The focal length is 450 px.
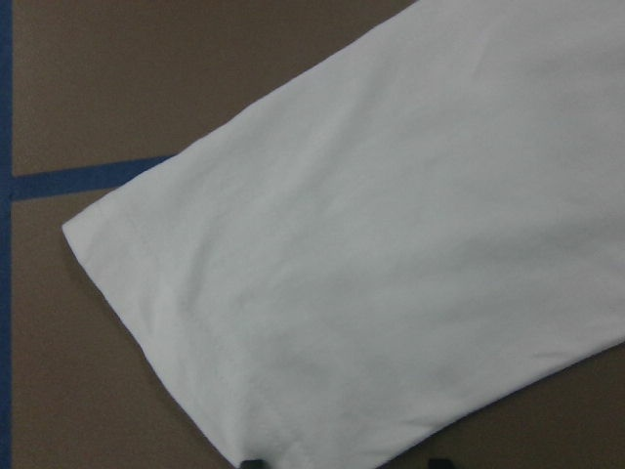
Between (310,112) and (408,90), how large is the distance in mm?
40

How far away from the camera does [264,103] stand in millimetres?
176

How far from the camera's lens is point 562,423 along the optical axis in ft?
0.491

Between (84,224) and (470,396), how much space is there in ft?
0.481

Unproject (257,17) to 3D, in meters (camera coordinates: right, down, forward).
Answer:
(-0.023, -0.090, 0.185)

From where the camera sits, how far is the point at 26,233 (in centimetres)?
16.5

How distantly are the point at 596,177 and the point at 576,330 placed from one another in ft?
0.191

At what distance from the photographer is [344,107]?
176mm

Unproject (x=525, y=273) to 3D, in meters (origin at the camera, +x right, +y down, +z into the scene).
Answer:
(0.075, 0.013, 0.161)

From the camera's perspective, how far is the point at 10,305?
159 millimetres

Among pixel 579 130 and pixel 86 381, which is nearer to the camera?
pixel 86 381

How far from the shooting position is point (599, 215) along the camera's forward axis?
0.166 meters

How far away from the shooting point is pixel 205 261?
0.161 m

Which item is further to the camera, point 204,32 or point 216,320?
point 204,32

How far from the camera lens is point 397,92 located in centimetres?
17.8

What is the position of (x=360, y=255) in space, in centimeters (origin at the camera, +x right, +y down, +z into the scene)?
(1.7, 0.7, 16.2)

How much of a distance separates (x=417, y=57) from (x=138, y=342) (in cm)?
15.1

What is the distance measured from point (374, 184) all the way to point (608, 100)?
0.099 meters

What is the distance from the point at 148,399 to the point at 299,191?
0.088m

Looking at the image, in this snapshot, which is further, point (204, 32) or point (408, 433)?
point (204, 32)

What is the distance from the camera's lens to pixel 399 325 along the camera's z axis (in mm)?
156
